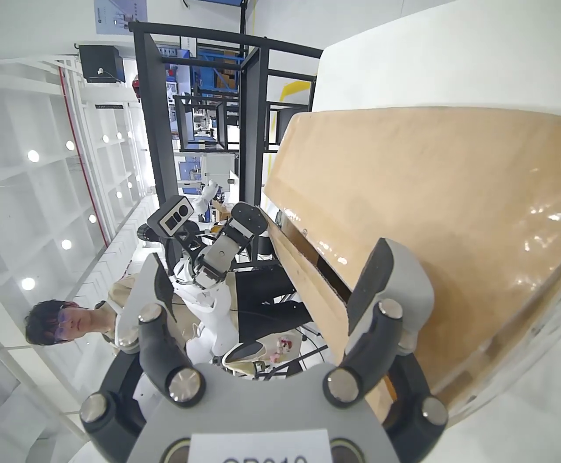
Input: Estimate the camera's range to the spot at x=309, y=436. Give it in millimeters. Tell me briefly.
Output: The depth of the spot at x=309, y=436 is 52 mm.
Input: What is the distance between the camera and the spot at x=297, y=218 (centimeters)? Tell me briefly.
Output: Seen from the camera, the spot at x=297, y=218 lies at a depth of 21.9 cm.
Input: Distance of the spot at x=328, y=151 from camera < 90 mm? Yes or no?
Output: no
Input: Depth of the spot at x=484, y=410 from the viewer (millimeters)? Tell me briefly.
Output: In camera coordinates, the spot at x=484, y=410 has a depth of 224 mm.
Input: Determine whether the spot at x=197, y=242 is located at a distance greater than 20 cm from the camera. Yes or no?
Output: yes
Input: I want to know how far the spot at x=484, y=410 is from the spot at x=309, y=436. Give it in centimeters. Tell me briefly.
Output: The spot at x=484, y=410 and the spot at x=309, y=436 are 33.5 cm apart.
